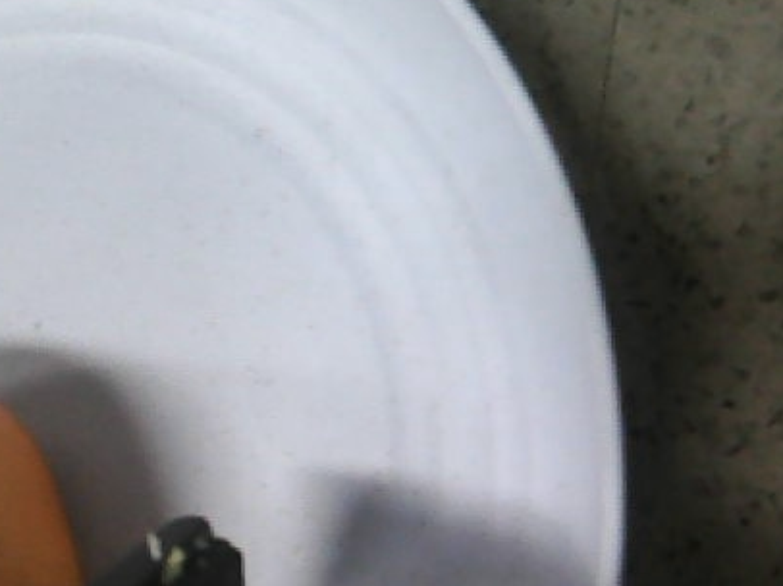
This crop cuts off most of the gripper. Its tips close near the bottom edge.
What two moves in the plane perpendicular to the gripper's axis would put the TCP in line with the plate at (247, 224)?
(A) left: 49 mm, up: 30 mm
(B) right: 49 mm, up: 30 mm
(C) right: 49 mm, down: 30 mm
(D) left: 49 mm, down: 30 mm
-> (A) left: 49 mm, up: 30 mm
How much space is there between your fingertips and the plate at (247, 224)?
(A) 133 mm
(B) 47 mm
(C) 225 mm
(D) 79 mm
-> (D) 79 mm
